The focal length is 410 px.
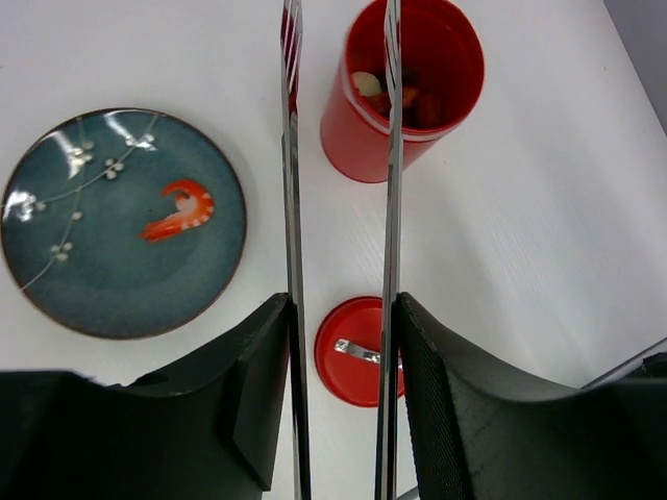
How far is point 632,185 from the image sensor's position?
1.571 feet

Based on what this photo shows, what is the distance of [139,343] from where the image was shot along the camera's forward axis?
15.06 inches

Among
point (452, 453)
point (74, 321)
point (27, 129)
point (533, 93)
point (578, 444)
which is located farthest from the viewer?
point (533, 93)

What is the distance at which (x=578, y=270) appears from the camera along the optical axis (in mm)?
460

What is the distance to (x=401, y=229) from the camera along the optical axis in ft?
1.412

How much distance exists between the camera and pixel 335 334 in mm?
391

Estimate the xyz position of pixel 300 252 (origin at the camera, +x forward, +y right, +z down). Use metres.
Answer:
(0.412, -0.038, 0.002)

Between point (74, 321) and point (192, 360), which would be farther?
point (74, 321)

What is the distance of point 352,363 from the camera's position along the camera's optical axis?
0.390 m

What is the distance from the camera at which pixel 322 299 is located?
413 millimetres

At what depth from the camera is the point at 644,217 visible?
0.478 metres

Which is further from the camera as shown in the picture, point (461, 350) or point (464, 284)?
point (464, 284)

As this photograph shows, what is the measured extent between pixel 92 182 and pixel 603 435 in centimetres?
43.3

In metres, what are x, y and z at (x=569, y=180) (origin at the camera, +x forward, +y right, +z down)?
(0.466, 0.266, -0.081)

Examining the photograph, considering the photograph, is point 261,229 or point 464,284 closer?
point 261,229

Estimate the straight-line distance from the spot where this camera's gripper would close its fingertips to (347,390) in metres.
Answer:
0.267

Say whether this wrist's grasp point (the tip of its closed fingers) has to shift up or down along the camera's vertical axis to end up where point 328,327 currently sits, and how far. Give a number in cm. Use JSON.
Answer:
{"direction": "down", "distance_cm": 5.5}

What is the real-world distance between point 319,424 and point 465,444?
368mm

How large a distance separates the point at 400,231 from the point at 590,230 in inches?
8.99

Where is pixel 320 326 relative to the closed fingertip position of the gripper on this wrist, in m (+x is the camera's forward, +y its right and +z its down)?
(0.259, -0.019, 0.057)

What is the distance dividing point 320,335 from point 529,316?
0.770 ft

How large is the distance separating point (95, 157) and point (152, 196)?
62 mm

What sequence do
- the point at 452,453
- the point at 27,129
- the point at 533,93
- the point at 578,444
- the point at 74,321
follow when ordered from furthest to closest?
the point at 533,93 > the point at 27,129 > the point at 74,321 > the point at 452,453 > the point at 578,444

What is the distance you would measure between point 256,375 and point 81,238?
0.357 meters

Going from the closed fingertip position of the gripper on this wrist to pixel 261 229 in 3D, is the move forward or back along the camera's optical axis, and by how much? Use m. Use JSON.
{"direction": "forward", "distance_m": 0.259}

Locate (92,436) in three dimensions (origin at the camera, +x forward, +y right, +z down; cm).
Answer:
(4.0, -2.5, 1.9)

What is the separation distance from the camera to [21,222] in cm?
35.7
